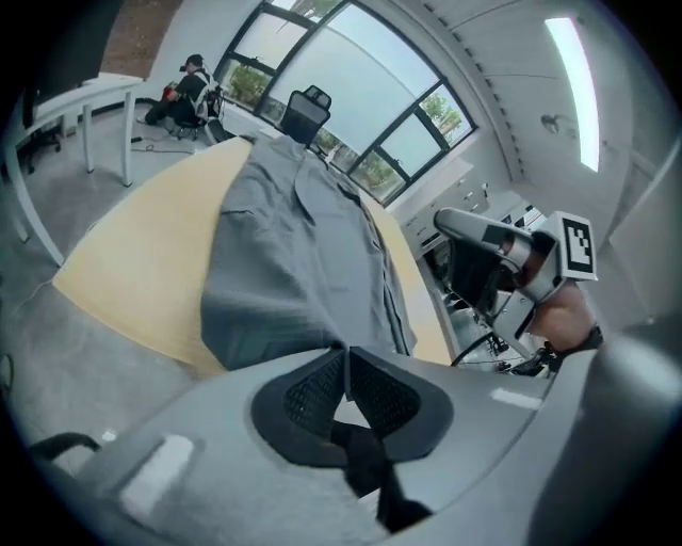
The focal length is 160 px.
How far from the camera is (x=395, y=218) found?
2363 millimetres

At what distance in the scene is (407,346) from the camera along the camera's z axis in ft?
1.150

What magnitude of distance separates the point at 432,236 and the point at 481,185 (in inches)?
41.95

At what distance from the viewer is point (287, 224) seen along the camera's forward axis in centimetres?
33.9

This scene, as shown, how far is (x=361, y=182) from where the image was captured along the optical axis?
97.19 inches

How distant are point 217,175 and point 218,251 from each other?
0.224 meters

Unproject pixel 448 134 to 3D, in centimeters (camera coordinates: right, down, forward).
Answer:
(161.3, -205.5, 178.5)

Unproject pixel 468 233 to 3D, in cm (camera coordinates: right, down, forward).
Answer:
(13.0, -3.7, 14.1)

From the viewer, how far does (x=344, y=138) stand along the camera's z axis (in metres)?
1.936

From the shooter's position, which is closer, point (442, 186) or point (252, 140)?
point (252, 140)

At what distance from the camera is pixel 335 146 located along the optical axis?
2035 mm

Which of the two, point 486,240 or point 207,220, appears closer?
point 486,240

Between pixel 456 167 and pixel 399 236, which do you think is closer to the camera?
pixel 399 236

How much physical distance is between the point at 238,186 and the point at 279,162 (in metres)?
0.242

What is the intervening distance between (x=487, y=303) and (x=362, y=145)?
2617 millimetres

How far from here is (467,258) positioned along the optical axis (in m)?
0.161

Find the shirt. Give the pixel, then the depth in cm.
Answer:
(298, 246), 32.8 cm

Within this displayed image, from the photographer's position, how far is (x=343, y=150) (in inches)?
82.01
